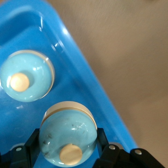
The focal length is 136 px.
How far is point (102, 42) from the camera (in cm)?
17.4
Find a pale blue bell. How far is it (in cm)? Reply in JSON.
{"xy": [68, 136], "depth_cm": 12.0}
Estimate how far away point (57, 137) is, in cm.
12.0
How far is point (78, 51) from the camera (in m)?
0.144
